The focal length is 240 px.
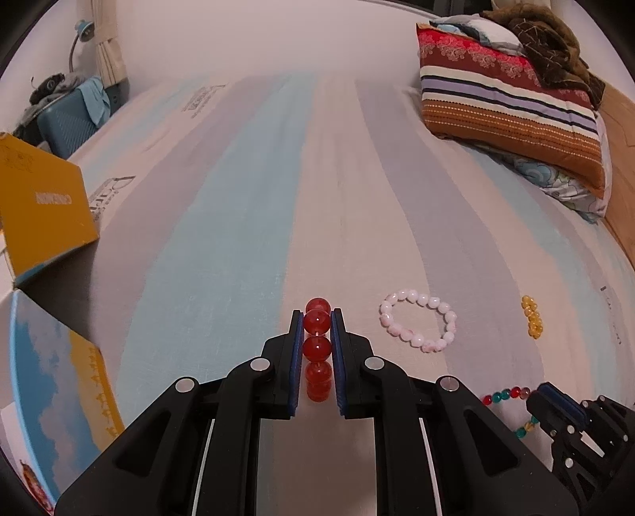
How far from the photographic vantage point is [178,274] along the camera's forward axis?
0.228 m

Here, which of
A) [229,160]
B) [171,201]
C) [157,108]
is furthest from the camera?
[157,108]

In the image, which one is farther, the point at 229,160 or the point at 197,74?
the point at 197,74

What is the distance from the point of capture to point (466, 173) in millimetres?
440

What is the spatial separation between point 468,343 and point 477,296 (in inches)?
2.51

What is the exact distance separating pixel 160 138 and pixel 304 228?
51.7 centimetres

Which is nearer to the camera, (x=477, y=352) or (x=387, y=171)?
(x=477, y=352)

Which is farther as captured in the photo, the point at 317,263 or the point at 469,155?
the point at 469,155

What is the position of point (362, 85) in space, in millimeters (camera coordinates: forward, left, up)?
(718, -171, 644)

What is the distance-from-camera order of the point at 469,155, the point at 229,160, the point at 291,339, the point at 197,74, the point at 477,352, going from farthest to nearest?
the point at 197,74
the point at 469,155
the point at 229,160
the point at 477,352
the point at 291,339

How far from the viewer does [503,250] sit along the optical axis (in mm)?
287

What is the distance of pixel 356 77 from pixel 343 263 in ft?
3.017

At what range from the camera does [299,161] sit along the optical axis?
0.393m

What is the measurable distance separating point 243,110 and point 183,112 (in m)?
0.223

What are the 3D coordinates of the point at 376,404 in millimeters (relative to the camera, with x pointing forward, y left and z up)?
(61, -18, -42)

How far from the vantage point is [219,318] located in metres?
0.202

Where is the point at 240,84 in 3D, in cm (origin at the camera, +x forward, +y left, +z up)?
(69.5, 27.8, 65.1)

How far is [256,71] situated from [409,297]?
1.025m

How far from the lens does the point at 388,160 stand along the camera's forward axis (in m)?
0.424

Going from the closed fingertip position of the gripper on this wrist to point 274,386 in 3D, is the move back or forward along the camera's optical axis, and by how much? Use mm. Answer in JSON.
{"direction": "back", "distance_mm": 63}

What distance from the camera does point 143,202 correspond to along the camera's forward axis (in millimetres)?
308

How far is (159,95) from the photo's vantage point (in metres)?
0.661

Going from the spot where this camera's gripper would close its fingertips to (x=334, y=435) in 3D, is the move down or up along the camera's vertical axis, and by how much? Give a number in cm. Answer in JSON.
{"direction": "down", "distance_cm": 9.5}

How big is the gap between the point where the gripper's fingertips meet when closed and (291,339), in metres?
0.039

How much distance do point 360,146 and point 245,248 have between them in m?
0.340

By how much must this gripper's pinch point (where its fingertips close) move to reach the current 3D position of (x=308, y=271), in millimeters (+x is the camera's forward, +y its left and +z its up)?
(112, 7, 24)

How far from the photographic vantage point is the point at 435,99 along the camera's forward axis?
510mm
